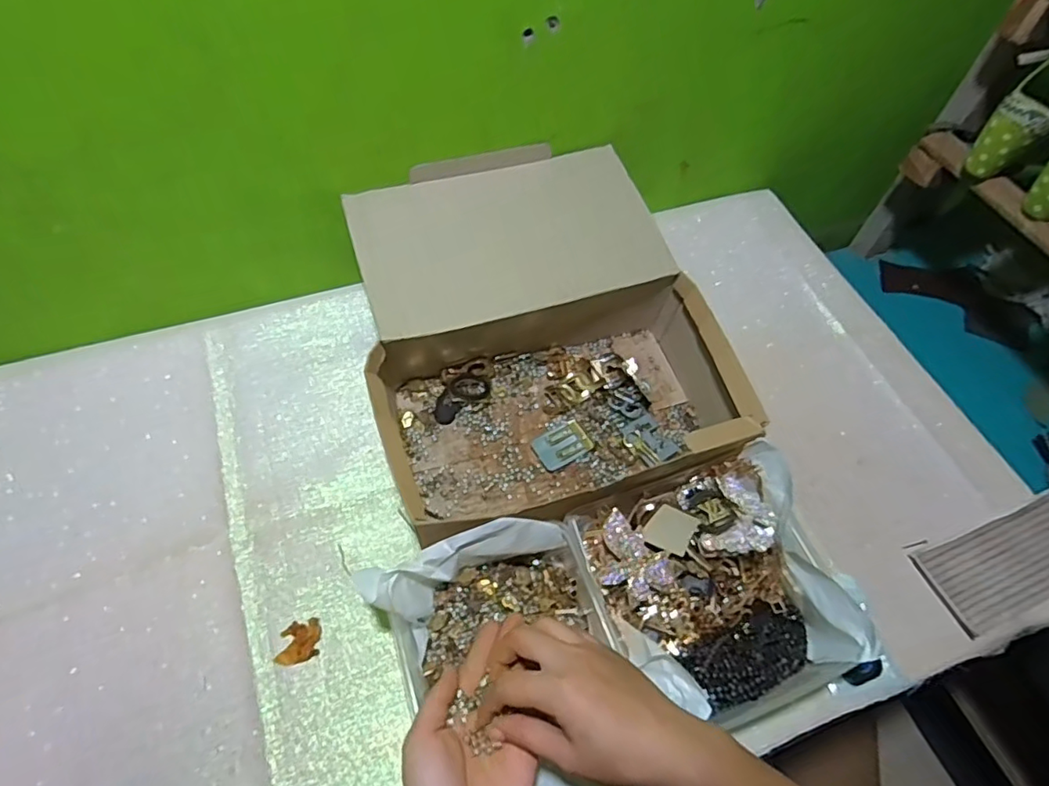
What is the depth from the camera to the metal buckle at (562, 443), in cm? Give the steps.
Opposite edges: (537, 458), (586, 433)
Physical size parallel to the image plane ≈ 5.9 cm
Size in the image = √((586 − 537)² + (458 − 433)²) = 55 px
Focal length ≈ 580 px
Depth = focal length × physical size ÷ size in the image = 580 × 5.9 ÷ 55 = 62.2 cm
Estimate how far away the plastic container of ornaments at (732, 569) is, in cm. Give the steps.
Opposite edges: (679, 483), (785, 706)
Physical size parallel to the image plane ≈ 21.5 cm
Size in the image = √((785 − 679)² + (706 − 483)²) = 247 px
Depth = focal length × physical size ÷ size in the image = 580 × 21.5 ÷ 247 = 50.5 cm
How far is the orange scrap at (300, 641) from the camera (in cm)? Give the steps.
Opposite edges: (296, 621), (296, 665)
Physical size parallel to the image plane ≈ 3.8 cm
Size in the image = 665 − 621 = 44 px
Depth = focal length × physical size ÷ size in the image = 580 × 3.8 ÷ 44 = 50.1 cm
